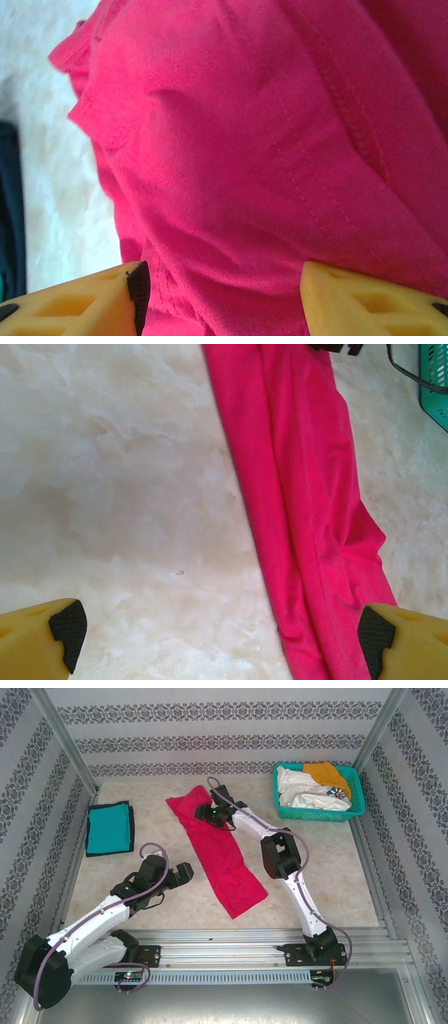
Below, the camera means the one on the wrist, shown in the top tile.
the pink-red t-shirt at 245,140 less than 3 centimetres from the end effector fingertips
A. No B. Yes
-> A
